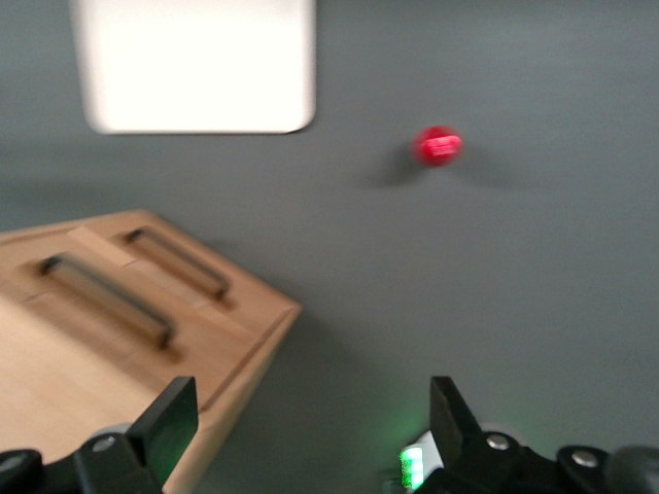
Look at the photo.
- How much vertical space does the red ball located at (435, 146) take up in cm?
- ~8.0 centimeters.
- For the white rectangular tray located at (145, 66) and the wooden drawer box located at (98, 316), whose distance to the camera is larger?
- The white rectangular tray.
